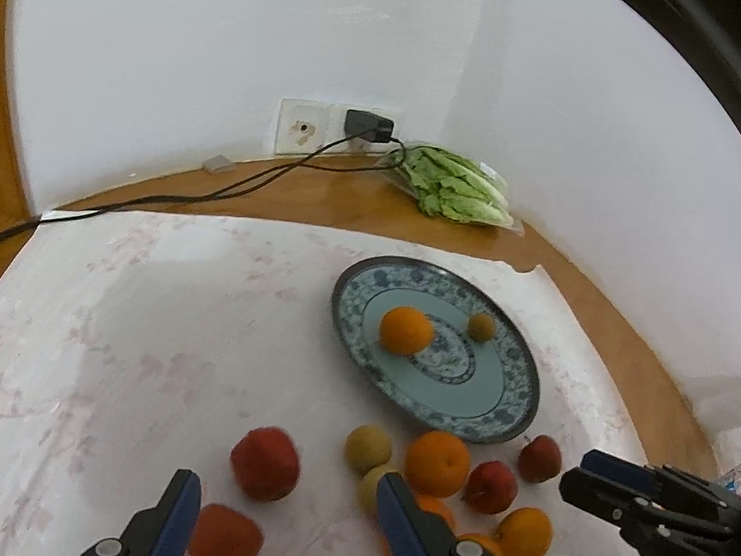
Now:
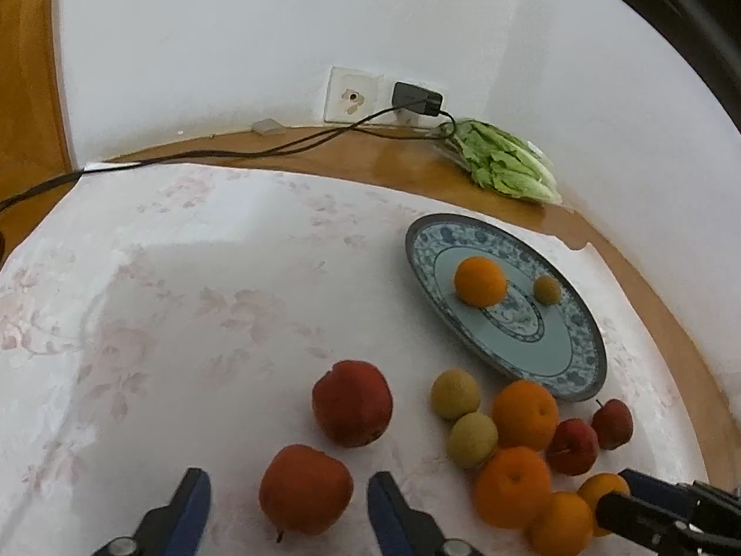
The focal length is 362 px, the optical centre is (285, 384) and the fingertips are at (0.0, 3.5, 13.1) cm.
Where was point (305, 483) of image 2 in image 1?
[221, 535]
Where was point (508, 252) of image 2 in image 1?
[445, 290]
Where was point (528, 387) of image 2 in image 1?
[438, 439]
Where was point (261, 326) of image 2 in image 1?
[193, 389]
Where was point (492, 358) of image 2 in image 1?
[411, 407]
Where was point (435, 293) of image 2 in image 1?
[358, 345]
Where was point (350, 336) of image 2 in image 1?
[273, 395]
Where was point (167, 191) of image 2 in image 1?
[116, 245]
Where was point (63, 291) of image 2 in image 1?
[23, 355]
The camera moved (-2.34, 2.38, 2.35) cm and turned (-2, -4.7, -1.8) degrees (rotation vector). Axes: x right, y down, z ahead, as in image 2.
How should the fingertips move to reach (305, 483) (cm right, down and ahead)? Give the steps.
Same point in image 1: (221, 535)
Lens distortion: too large to triangulate
Depth by eye ~ 11.1 cm
Right of the camera = (x - centre x) * depth / focal length = (305 - 285) * 11.1 / 362 = 0.6 cm
Down from the camera = (y - centre y) * depth / focal length = (483 - 384) * 11.1 / 362 = 3.0 cm
From the fingertips = (right, down, depth) - fingertips = (0.6, 3.0, 11.1) - (0.0, 3.5, 13.1) = (0.6, -0.5, -2.0) cm
Between the fingers? yes
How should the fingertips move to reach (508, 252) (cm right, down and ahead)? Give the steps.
Same point in image 1: (445, 290)
Lens distortion: too large to triangulate
Depth by eye ~ 25.1 cm
Right of the camera ~ 19.0 cm
Down from the camera ~ -11.2 cm
From the fingertips = (right, down, depth) - fingertips = (19.0, -11.2, 25.1) - (0.0, 3.5, 13.1) = (19.0, -14.7, 12.0) cm
Between the fingers? no
